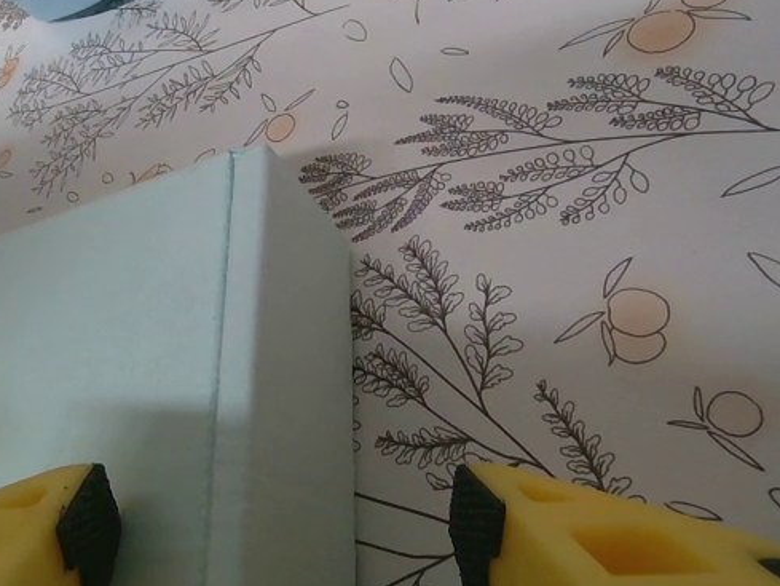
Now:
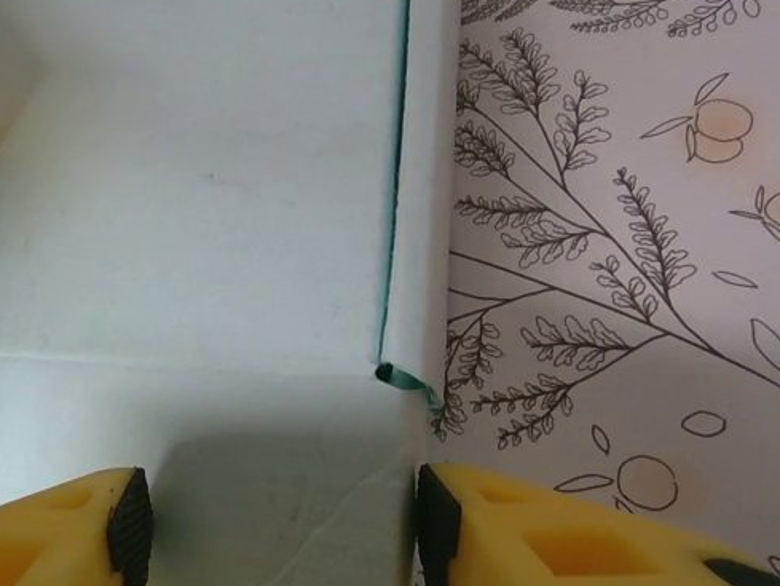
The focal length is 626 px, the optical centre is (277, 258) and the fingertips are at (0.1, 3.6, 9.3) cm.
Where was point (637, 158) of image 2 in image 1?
[555, 367]
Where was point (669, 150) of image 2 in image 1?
[587, 354]
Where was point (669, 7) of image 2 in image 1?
[557, 193]
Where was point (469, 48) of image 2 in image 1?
[371, 264]
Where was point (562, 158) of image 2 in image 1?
[477, 376]
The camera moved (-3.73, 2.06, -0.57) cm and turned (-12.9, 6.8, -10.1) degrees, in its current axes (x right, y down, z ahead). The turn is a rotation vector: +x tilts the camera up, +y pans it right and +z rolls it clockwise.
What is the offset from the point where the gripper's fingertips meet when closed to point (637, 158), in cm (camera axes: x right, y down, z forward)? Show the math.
Match in image 1: (555, 367)
Lens distortion: small
With the camera's turn undone = (555, 367) rotated by (12.9, -6.8, 10.1) degrees = (456, 262)
Parallax in x = 456 − 637 = -181 px
Pixels from centre = 456 − 277 = 179 px
Depth = (focal length × move right − pixels from centre × move ahead) ÷ parallax = (626 × (-3.73) − 179 × (-0.57)) ÷ (-181) = (-2334.98 − (-102.03)) ÷ (-181) = -2232.95 ÷ (-181) = 12.3 cm
Right of the camera = (x − centre x) × depth ÷ focal length = (637 − 277) × 12.3 ÷ 626 = 7.1 cm
Down from the camera = (y − centre y) × depth ÷ focal length = (158 − 258) × 12.3 ÷ 626 = -2.0 cm
From the fingertips = (right, down, depth) − fingertips = (7.1, -2.0, 12.3) − (0.1, 3.6, 9.3) = (7.0, -5.6, 3.0) cm
Between the fingers? no
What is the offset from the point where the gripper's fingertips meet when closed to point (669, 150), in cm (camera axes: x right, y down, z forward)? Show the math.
Match in image 1: (587, 354)
Lens distortion: small
With the camera's turn undone = (587, 354) rotated by (12.9, -6.8, 10.1) degrees = (487, 255)
Parallax in x = 487 − 669 = -182 px
Pixels from centre = 487 − 277 = 210 px
Depth = (focal length × move right − pixels from centre × move ahead) ÷ parallax = (626 × (-3.73) − 210 × (-0.57)) ÷ (-182) = (-2334.98 − (-119.7)) ÷ (-182) = -2215.28 ÷ (-182) = 12.2 cm
Right of the camera = (x − centre x) × depth ÷ focal length = (669 − 277) × 12.2 ÷ 626 = 7.6 cm
Down from the camera = (y − centre y) × depth ÷ focal length = (150 − 258) × 12.2 ÷ 626 = -2.1 cm
From the fingertips = (right, down, depth) − fingertips = (7.6, -2.1, 12.2) − (0.1, 3.6, 9.3) = (7.5, -5.7, 2.9) cm
Between the fingers? no
